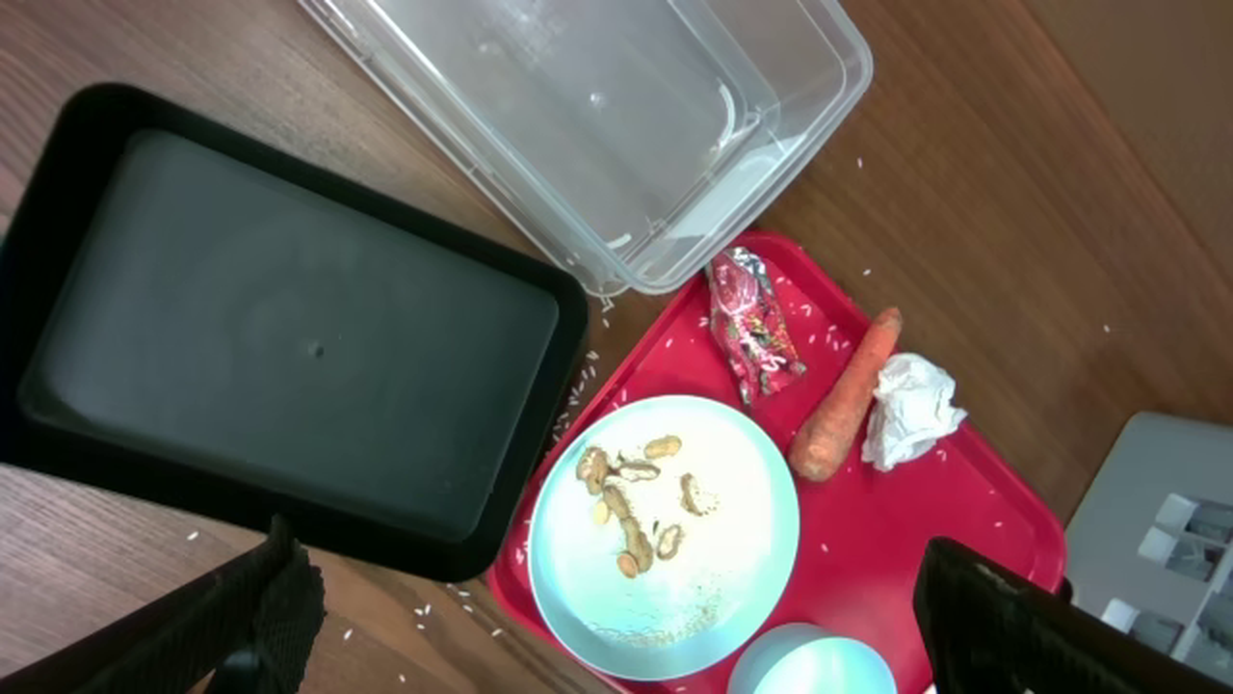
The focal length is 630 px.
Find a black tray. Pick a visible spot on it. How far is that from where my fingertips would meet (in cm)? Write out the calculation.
Where the fingertips would meet: at (611, 569), depth ≈ 9.5 cm
Black tray: at (293, 355), depth ≈ 35.0 cm
Ahead = object depth - fingertip depth = 35.0 - 9.5 = 25.5 cm
Right of the fingertips ≈ -18.1 cm
Down from the fingertips ≈ -3.0 cm
Distance = √(ahead² + right² + down²) = √(25.5² + (-18.1)² + (-3.0)²) = 31.4 cm
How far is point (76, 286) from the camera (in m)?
0.320
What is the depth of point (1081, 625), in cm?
6.6
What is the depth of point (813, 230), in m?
0.443
